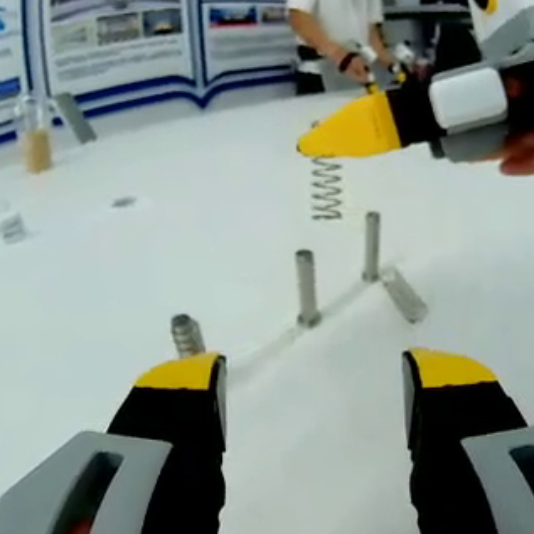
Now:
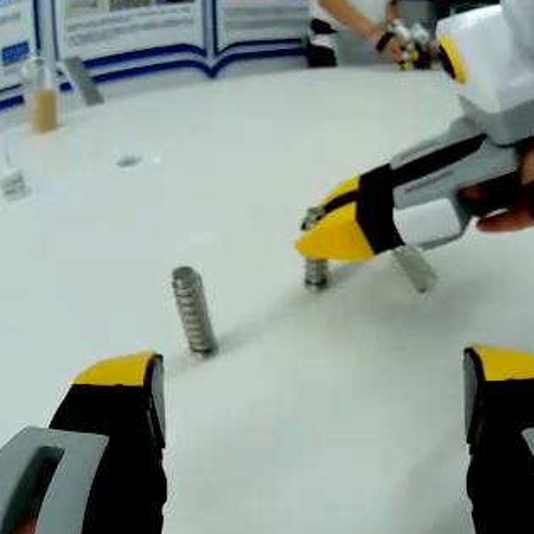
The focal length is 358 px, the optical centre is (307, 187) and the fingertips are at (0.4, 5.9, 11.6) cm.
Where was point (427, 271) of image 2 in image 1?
[417, 301]
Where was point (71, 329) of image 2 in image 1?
[78, 372]
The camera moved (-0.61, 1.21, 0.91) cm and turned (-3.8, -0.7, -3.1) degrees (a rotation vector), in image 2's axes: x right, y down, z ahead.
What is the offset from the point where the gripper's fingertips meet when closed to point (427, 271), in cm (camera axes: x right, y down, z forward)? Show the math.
Match in image 1: (417, 301)
Lens distortion: large, but it has little effect on this depth
With the camera's turn undone = (417, 301) rotated by (3.8, 0.7, 3.1) degrees = (414, 281)
Parallax in x = 414 − 427 = -13 px
Pixels from centre = 414 − 307 = 107 px
Depth = (focal length × move right − pixels from centre × move ahead) ÷ parallax = (358 × (-0.61) − 107 × 0.91) ÷ (-13) = (-218.38 − 97.37) ÷ (-13) = -315.75 ÷ (-13) = 24.3 cm
Right of the camera ≈ 8.7 cm
Down from the camera ≈ 6.0 cm
From the fingertips = (right, down, depth) − fingertips = (8.7, 6.0, 24.3) − (0.4, 5.9, 11.6) = (8.3, 0.1, 12.7) cm
Between the fingers? no
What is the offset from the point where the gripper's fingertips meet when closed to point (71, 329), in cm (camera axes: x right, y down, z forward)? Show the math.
Match in image 1: (78, 372)
Lens distortion: too large to triangulate
Estimated depth ≈ 18.5 cm
Right of the camera ≈ -15.5 cm
Down from the camera ≈ 9.4 cm
From the fingertips = (right, down, depth) − fingertips = (-15.5, 9.4, 18.5) − (0.4, 5.9, 11.6) = (-15.9, 3.5, 6.9) cm
Between the fingers? no
